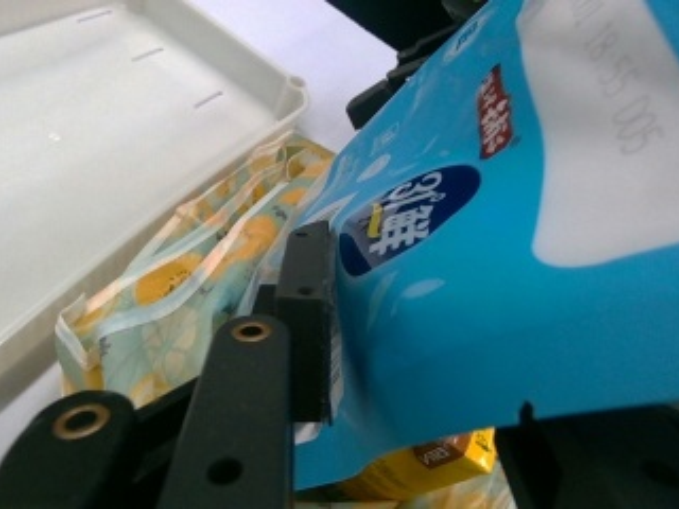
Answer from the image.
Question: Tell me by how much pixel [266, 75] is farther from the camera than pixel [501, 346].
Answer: Estimated 31.1 centimeters.

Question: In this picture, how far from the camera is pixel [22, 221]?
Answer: Its depth is about 25.0 centimeters.

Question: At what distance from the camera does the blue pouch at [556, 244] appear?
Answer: Approximately 6.2 centimeters.

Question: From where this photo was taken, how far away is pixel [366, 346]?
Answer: Around 8.5 centimeters.

